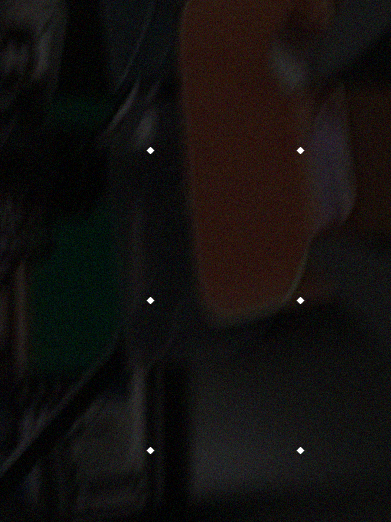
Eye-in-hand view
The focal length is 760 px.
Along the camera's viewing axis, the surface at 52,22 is three thousand one hundred fifty-seven millimetres out.
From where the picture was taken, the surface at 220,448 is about six hundred seventy-one millimetres away.
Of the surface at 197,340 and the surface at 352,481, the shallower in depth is the surface at 352,481.
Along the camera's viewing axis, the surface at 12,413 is two thousand three hundred twenty-one millimetres out.
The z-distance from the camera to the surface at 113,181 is six hundred eighty-seven millimetres.
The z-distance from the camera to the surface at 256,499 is five hundred ninety-nine millimetres.
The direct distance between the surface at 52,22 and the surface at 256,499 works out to two thousand eight hundred eighty-eight millimetres.
